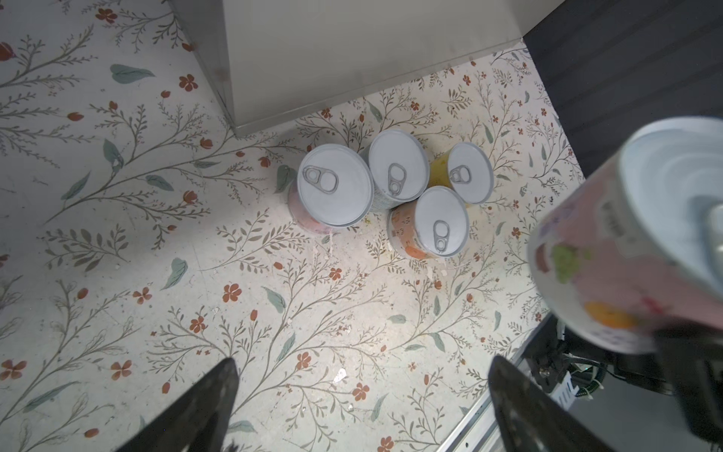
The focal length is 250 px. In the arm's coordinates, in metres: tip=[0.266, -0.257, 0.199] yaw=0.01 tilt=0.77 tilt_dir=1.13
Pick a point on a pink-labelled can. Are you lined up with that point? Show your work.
Pink-labelled can: pixel (626, 250)
Where the gripper would land if lowered vertically: (289, 316)
Error right in the image: about 0.076 m
Error up in the image: about 0.040 m
Image right, in the arm's axes = (cos(yaw), sin(yaw)) = (cos(0.01), sin(0.01)) = (1.000, 0.010)
Image up, in the arm's axes = (-sin(yaw), cos(yaw)) = (-0.010, 1.000)
Move = error right * image right + error up * image up = 0.076 * (1.000, 0.010) + 0.040 * (-0.010, 1.000) = (0.076, 0.041) m
New position = tip + move = (0.266, -0.257) + (0.076, 0.041) = (0.342, -0.216) m
Length of the move = sqrt(0.076^2 + 0.041^2) = 0.086 m
Lined up (within 0.02 m)? 0.086 >= 0.02, so no
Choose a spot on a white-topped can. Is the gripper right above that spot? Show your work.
White-topped can: pixel (332, 190)
Where the gripper would land if lowered vertically: (289, 316)
Error right in the image: about 0.024 m
Error up in the image: about 0.109 m
Image right, in the arm's axes = (cos(yaw), sin(yaw)) = (cos(0.01), sin(0.01)) = (1.000, 0.010)
Image up, in the arm's axes = (-sin(yaw), cos(yaw)) = (-0.010, 1.000)
Move = error right * image right + error up * image up = 0.024 * (1.000, 0.010) + 0.109 * (-0.010, 1.000) = (0.023, 0.109) m
New position = tip + move = (0.266, -0.257) + (0.023, 0.109) = (0.289, -0.148) m
Length of the move = sqrt(0.023^2 + 0.109^2) = 0.111 m
Lined up (within 0.02 m)? 0.111 >= 0.02, so no
